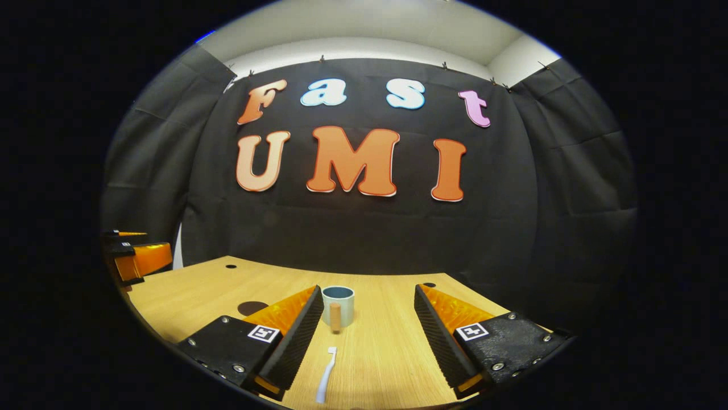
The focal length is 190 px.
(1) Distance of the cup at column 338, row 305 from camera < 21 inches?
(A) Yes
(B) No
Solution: A
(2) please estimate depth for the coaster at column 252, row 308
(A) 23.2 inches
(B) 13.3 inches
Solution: B
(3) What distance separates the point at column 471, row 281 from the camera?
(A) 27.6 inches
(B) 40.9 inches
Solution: A
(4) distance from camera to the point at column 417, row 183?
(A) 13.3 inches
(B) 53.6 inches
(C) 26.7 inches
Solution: C
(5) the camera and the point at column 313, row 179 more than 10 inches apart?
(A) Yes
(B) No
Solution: A
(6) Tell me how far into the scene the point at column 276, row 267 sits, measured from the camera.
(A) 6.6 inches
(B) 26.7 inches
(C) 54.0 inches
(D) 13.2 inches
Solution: B
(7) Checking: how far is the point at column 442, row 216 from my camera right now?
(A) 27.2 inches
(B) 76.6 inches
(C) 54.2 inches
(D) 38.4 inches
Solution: A
